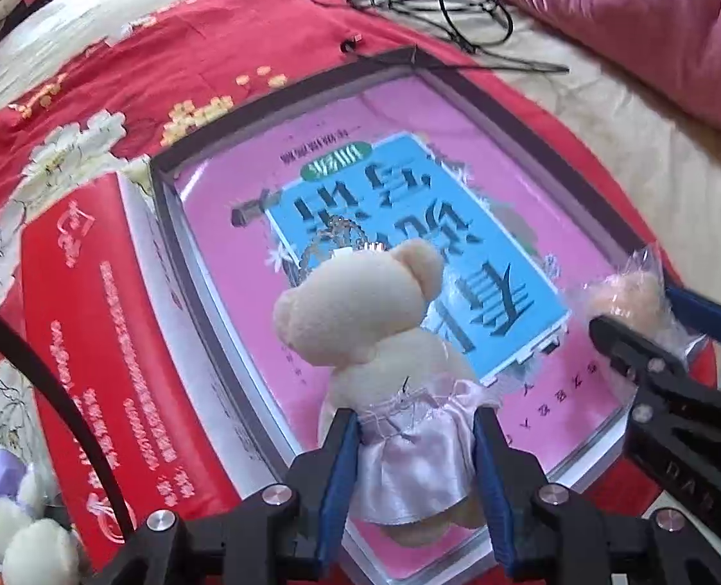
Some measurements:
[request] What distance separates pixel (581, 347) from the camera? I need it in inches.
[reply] 7.5 in
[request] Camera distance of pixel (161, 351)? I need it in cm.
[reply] 12.7 cm
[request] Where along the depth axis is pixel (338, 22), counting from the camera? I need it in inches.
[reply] 14.4 in
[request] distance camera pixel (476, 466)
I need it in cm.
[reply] 9.8 cm
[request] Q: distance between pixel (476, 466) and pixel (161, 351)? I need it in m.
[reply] 0.111 m
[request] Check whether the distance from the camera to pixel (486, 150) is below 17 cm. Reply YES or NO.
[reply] NO
